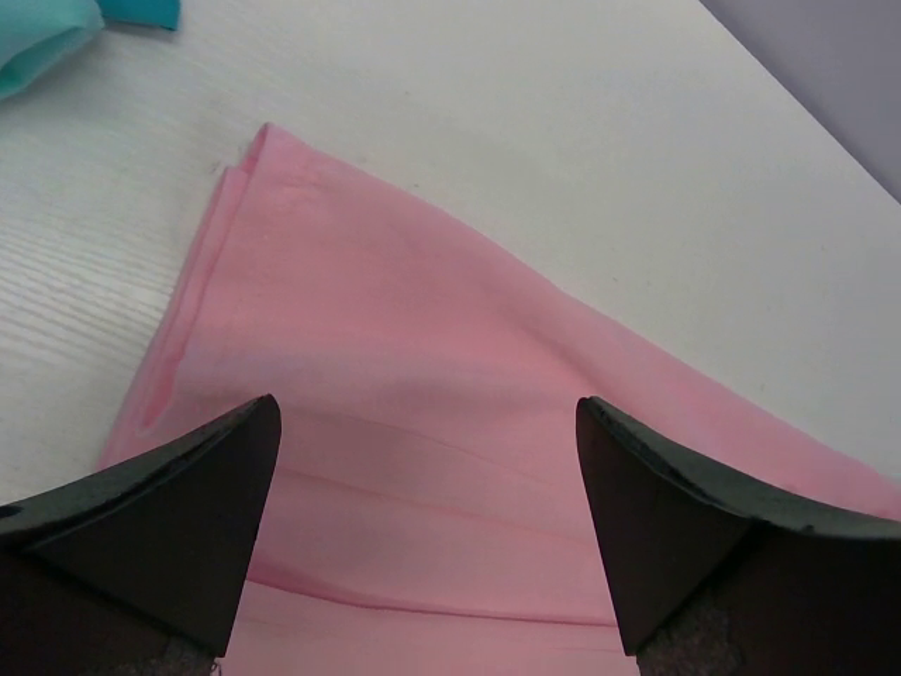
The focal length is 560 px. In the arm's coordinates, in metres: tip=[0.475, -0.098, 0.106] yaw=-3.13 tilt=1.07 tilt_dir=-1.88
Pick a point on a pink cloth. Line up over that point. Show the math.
Pink cloth: pixel (427, 545)
Where the gripper would land: (329, 404)
Offset right in the picture: about 0.046 m
Offset up in the picture: about -0.062 m
Picture right, in the arm's axes = (cos(yaw), sin(yaw)) = (cos(-3.13), sin(-3.13)) = (-1.000, -0.012)
Picture up, in the arm's axes = (-sin(yaw), cos(yaw)) = (0.012, -1.000)
Move = offset right * picture right + offset up * picture up = 0.046 * (-1.000, -0.012) + (-0.062) * (0.012, -1.000) = (-0.047, 0.061) m
Goal = tip + move = (0.475, -0.098) + (-0.047, 0.061) = (0.428, -0.037) m
Distance to move = sqrt((-0.047)^2 + 0.061^2) = 0.077 m
Lined up before the move (within 0.02 m)? 0.077 >= 0.02, so no
